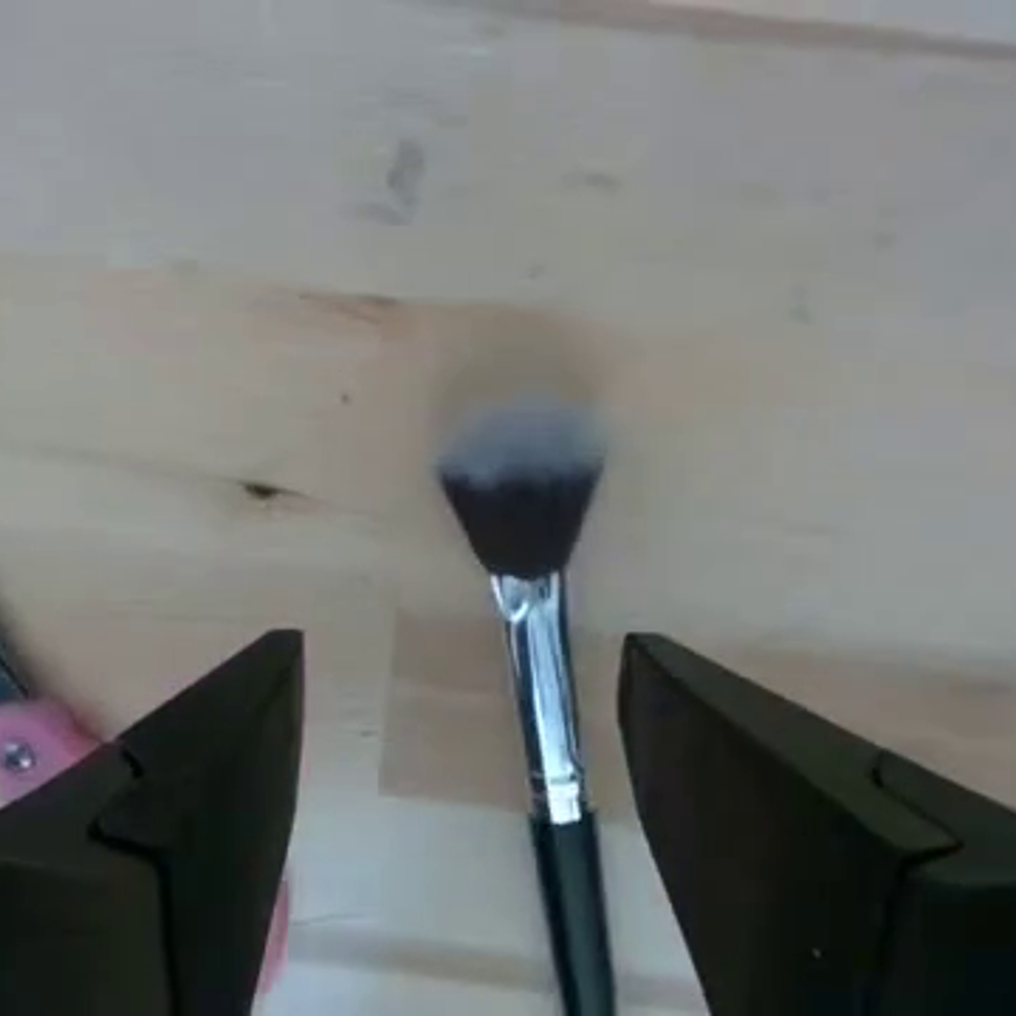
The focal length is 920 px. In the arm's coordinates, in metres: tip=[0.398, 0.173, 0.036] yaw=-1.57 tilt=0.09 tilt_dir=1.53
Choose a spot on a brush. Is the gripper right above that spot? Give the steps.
Brush: pixel (546, 678)
Spot straight below the gripper: (469, 540)
Error right in the image: about 0.013 m
Error up in the image: about -0.025 m
Image right, in the arm's axes = (cos(yaw), sin(yaw)) = (cos(-1.57), sin(-1.57)) = (0.001, -1.000)
Image up, in the arm's axes = (-sin(yaw), cos(yaw)) = (1.000, 0.001)
Move = error right * image right + error up * image up = 0.013 * (0.001, -1.000) + (-0.025) * (1.000, 0.001) = (-0.025, -0.013) m
New position = tip + move = (0.398, 0.173) + (-0.025, -0.013) = (0.373, 0.160) m
Distance to move = sqrt((-0.025)^2 + (-0.013)^2) = 0.028 m
Lined up (within 0.02 m)? 0.028 >= 0.02, so no
